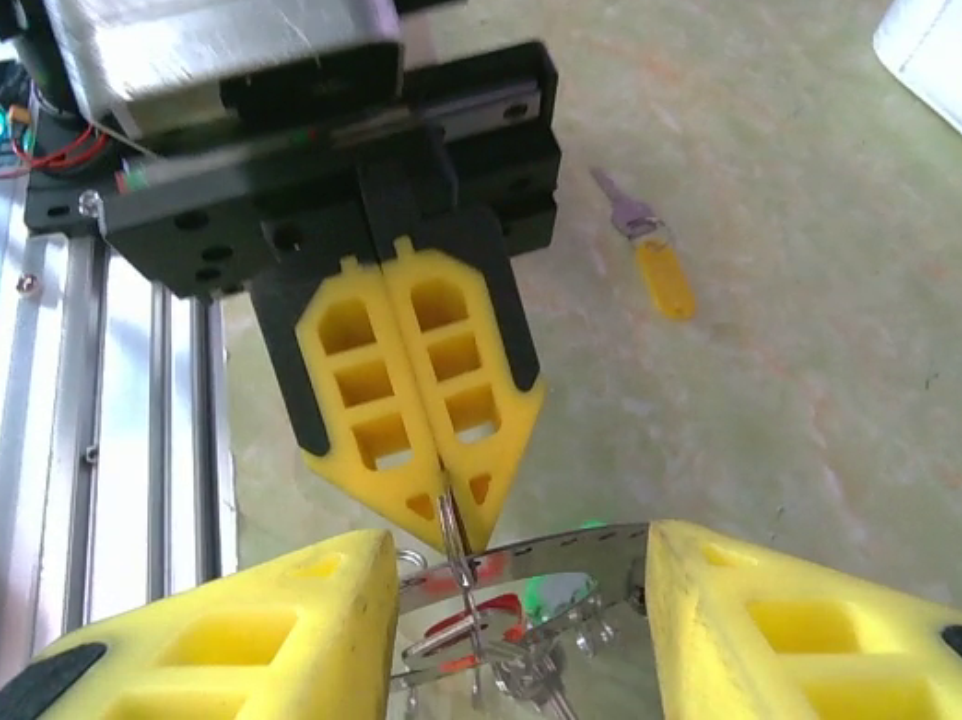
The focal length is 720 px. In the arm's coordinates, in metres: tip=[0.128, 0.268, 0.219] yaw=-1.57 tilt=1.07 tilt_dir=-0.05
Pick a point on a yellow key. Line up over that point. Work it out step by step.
Yellow key: pixel (660, 275)
Where the gripper would land: (472, 715)
Error right in the image ~ 0.094 m
Error up in the image ~ 0.199 m
Image right, in the arm's axes = (cos(yaw), sin(yaw)) = (cos(-1.57), sin(-1.57)) = (0.001, -1.000)
Image up, in the arm's axes = (-sin(yaw), cos(yaw)) = (1.000, 0.001)
Move = error right * image right + error up * image up = 0.094 * (0.001, -1.000) + 0.199 * (1.000, 0.001) = (0.199, -0.094) m
New position = tip + move = (0.128, 0.268) + (0.199, -0.094) = (0.327, 0.174) m
Distance to move = sqrt(0.199**2 + (-0.094)**2) = 0.220 m
Already lined up (within 0.02 m)? 0.220 >= 0.02, so no
